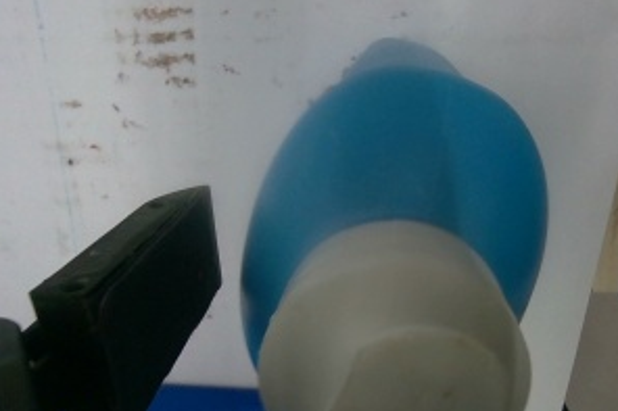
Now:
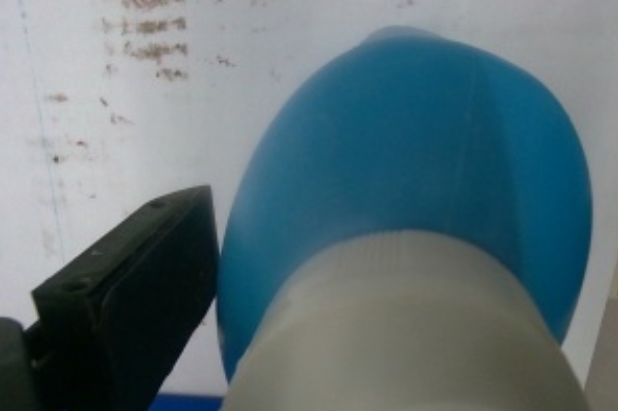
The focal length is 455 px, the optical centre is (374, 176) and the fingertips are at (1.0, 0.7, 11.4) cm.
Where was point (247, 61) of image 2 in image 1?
[251, 69]
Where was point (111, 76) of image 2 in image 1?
[123, 83]
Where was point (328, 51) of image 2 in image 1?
[327, 59]
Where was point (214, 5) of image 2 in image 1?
[220, 17]
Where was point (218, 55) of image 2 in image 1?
[223, 63]
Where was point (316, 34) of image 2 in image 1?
[315, 43]
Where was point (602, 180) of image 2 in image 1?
[585, 179]
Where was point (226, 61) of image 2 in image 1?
[231, 69]
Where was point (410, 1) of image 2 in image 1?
[403, 13]
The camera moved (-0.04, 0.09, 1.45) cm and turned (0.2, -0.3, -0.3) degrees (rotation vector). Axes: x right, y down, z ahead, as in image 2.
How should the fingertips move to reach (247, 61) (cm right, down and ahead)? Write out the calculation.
In image 1: (251, 69)
Lens distortion: small
Without the rotation = (251, 69) rotated by (-0.2, 0.3, 0.3) degrees = (254, 70)
Parallax in y = 70 − 61 = 9 px, too small to triangulate
Depth ≈ 21.5 cm
Right of the camera = (x − centre x) × depth / focal length = (247 − 374) × 21.5 / 455 = -6.0 cm
Down from the camera = (y − centre y) × depth / focal length = (61 − 176) × 21.5 / 455 = -5.4 cm
From the fingertips = (right, down, depth) − fingertips = (-6.0, -5.4, 21.5) − (1.0, 0.7, 11.4) = (-7.0, -6.1, 10.1) cm
If I closed now, would that point be between the fingertips? no
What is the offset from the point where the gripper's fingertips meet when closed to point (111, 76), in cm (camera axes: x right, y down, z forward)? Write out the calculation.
In image 1: (123, 83)
Lens distortion: small
Without the rotation = (123, 83) rotated by (-0.2, 0.3, 0.3) degrees = (127, 84)
Parallax in x = 127 − 111 = 16 px
Pixels from centre = 127 − 374 = -247 px
Depth = (focal length × move right − pixels from centre × move ahead) / parallax = (455 × (-0.04) − (-247) × 1.45) / 16 = (-18.2 − (-358.15)) / 16 = 339.95 / 16 = 21.2 cm
Right of the camera ≈ -12.4 cm
Down from the camera ≈ -4.7 cm
From the fingertips = (right, down, depth) − fingertips = (-12.4, -4.7, 21.2) − (1.0, 0.7, 11.4) = (-13.4, -5.4, 9.8) cm
If I closed now, would that point be between the fingertips? no
